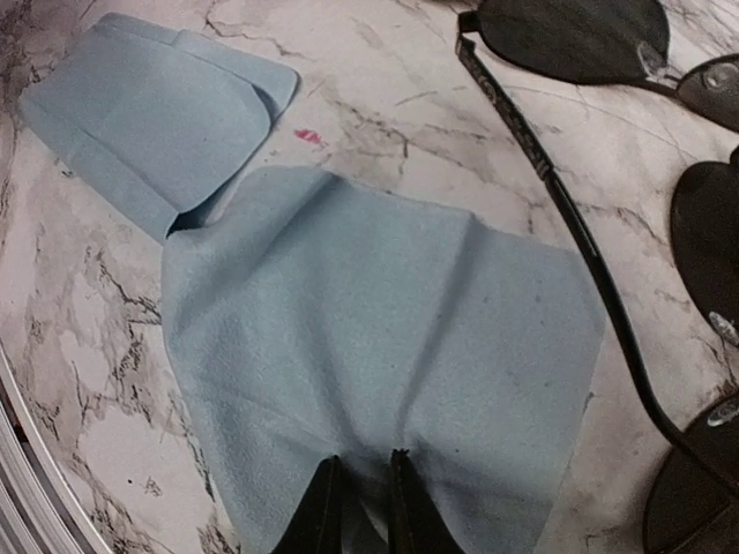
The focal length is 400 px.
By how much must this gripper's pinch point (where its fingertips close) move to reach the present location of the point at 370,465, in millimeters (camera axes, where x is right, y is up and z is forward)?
(1, 2, 2)

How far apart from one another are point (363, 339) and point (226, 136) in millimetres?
77

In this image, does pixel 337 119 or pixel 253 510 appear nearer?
pixel 253 510

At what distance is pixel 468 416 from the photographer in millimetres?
96

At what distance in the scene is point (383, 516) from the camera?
93mm

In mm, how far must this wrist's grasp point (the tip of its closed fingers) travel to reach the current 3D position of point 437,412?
25

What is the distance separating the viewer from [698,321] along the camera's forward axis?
3.68 inches

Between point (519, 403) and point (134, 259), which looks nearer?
point (519, 403)

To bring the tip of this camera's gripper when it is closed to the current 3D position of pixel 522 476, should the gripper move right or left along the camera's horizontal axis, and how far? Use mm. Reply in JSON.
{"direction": "right", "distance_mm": 42}

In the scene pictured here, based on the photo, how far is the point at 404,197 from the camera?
0.11m

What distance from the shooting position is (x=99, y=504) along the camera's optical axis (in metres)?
0.10

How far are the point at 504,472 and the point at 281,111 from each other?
0.412ft

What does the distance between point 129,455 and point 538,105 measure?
172 mm

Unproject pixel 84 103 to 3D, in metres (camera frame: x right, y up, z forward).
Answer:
(-0.118, 0.073, 0.132)

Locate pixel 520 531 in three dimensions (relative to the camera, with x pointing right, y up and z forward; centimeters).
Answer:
(4.4, -7.1, 8.8)

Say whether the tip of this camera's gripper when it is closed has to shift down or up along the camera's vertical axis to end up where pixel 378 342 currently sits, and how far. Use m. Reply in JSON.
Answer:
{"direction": "up", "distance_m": 0.034}

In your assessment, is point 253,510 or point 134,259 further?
point 134,259

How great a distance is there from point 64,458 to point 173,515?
5.0cm

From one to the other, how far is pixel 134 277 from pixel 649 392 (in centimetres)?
16.2

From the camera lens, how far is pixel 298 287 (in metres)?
0.11

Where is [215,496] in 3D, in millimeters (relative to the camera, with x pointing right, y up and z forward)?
(-42, -65, 99)

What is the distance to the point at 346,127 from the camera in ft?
0.38

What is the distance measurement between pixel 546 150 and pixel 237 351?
0.11 meters

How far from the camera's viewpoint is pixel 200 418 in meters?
0.10

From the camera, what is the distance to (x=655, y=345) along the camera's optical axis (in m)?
0.09
